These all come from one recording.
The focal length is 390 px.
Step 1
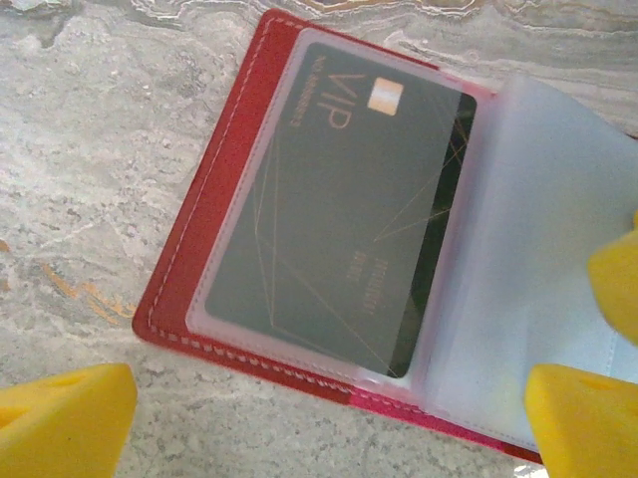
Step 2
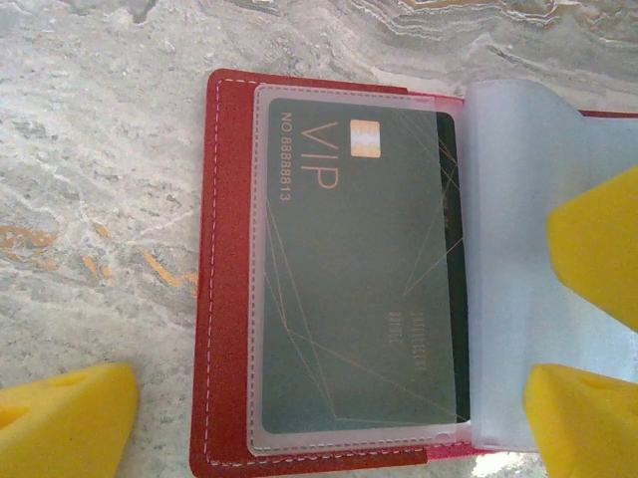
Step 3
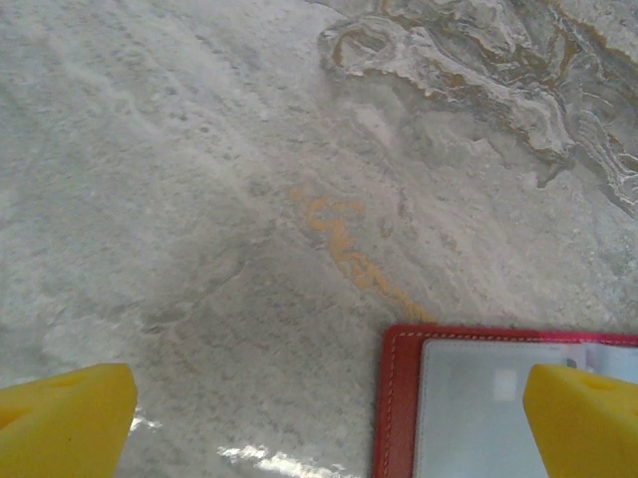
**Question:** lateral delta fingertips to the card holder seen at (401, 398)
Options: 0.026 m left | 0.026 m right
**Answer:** 0.026 m right

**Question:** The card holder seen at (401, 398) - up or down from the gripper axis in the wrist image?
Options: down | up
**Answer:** down

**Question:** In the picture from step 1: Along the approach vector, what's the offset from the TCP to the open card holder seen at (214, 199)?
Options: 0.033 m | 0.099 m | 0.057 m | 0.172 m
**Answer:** 0.033 m

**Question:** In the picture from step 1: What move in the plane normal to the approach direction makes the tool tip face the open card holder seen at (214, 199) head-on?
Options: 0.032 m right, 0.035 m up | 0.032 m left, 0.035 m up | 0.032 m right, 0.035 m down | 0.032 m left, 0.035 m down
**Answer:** 0.032 m left, 0.035 m up

